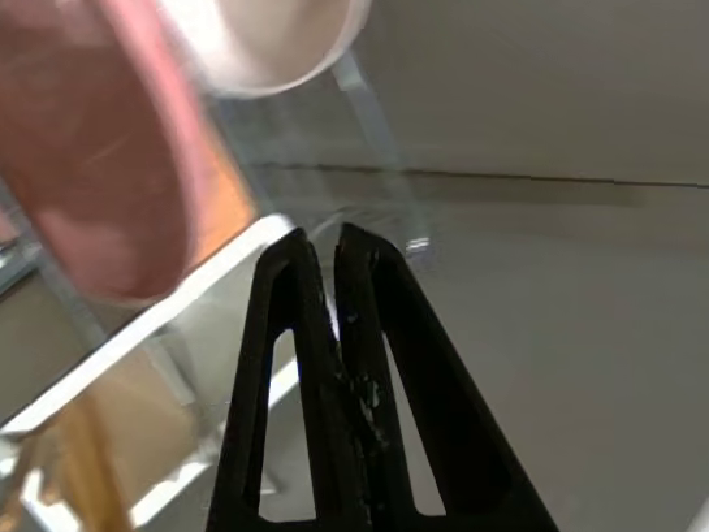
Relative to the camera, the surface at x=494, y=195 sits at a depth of 545 millimeters.
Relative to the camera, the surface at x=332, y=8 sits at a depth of 363 millimeters.
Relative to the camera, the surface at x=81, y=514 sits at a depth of 331 millimeters.
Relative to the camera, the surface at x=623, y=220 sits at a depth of 492 millimeters.
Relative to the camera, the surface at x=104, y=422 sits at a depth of 371 millimeters.
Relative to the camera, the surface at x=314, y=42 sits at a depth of 371 millimeters.
